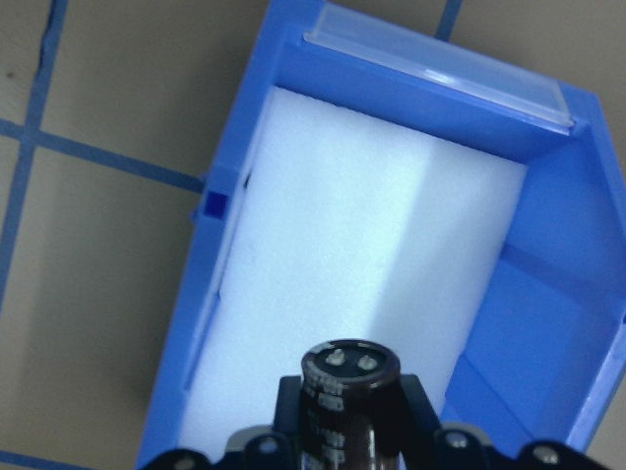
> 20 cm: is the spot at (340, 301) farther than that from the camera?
yep
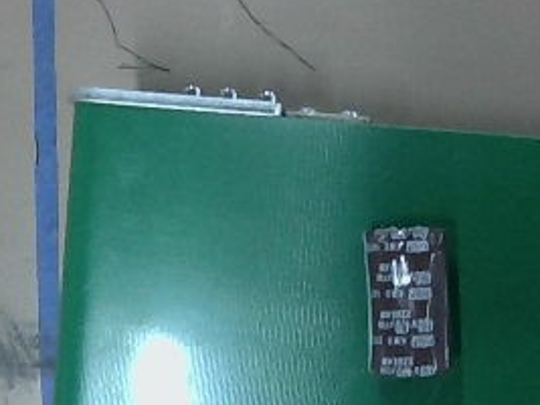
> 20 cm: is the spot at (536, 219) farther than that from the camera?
yep
